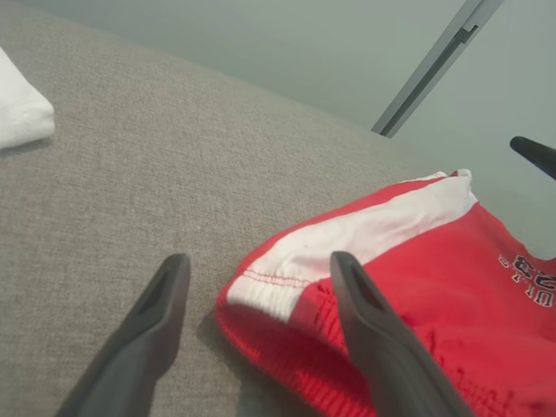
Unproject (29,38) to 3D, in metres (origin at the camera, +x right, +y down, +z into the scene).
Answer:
(-0.147, -0.101, 0.214)

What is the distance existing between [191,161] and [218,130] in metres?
0.048

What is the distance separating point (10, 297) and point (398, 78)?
728mm

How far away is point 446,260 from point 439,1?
0.582 m

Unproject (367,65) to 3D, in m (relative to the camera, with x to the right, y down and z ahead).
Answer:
(0.159, -0.254, 0.672)

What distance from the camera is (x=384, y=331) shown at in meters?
0.073

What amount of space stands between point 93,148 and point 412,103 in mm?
711

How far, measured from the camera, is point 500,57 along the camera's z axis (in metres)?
0.719

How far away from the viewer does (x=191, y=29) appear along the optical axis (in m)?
0.566

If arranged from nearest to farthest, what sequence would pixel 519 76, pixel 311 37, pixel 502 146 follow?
pixel 311 37 → pixel 519 76 → pixel 502 146

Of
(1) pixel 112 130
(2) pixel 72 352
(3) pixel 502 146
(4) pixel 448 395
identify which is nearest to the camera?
(4) pixel 448 395

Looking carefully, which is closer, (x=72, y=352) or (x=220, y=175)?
(x=72, y=352)

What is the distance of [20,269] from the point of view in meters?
0.110

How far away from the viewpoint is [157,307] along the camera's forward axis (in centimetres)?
7.9

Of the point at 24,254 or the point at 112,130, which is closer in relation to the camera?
the point at 24,254

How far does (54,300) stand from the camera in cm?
10.8

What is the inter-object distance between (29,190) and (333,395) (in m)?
0.128

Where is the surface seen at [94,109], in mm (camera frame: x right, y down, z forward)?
(-93, -50, 185)

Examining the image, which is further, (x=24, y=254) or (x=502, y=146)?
(x=502, y=146)

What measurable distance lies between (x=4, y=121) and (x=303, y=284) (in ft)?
0.422

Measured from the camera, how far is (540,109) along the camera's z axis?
0.834m

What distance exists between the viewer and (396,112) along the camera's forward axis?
2.489 feet

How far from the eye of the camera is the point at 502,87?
0.769 metres
